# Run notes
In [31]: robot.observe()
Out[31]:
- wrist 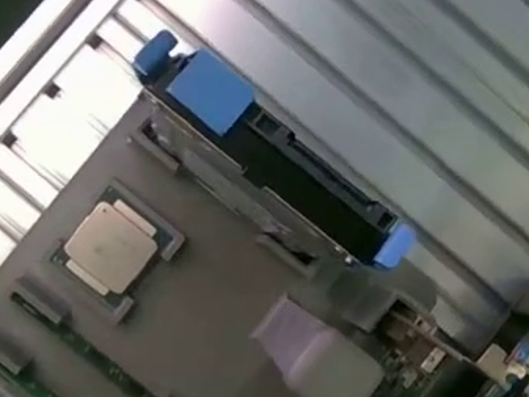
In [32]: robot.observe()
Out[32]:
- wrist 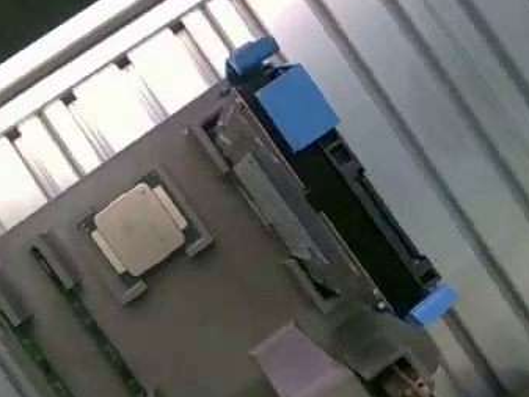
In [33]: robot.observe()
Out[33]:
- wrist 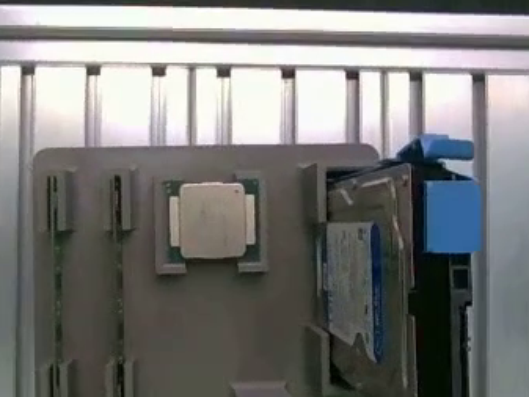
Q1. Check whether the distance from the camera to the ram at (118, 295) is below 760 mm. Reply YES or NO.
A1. YES

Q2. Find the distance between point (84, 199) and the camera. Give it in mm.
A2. 357

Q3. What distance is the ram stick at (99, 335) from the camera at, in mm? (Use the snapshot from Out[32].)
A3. 352

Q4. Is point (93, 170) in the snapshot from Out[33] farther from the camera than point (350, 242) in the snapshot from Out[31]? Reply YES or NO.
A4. YES

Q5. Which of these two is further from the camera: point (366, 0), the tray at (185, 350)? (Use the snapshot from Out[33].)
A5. point (366, 0)

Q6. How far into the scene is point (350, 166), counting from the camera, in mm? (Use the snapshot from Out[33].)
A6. 339

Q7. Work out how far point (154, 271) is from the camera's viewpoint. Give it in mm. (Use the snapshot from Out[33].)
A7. 359

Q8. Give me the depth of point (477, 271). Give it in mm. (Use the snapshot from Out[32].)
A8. 398

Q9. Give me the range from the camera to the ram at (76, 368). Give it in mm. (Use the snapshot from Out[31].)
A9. 350

